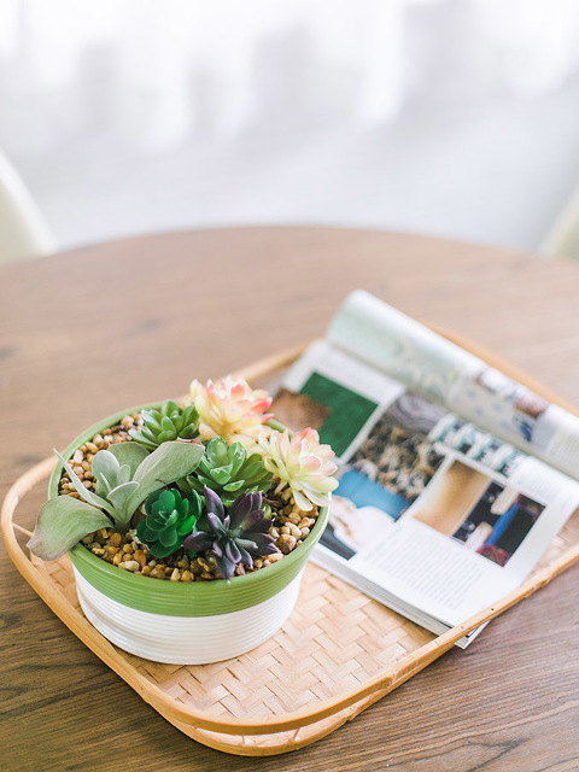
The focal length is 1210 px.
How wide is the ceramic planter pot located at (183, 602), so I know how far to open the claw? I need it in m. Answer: About 0.182 meters.
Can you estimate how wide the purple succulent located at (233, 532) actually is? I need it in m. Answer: About 0.061 meters.
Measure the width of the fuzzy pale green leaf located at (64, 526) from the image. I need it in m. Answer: About 0.034 meters.
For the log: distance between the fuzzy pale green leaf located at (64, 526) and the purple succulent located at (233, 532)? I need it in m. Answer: About 0.117 meters.
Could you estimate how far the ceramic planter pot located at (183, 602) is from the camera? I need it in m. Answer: About 0.820 meters.
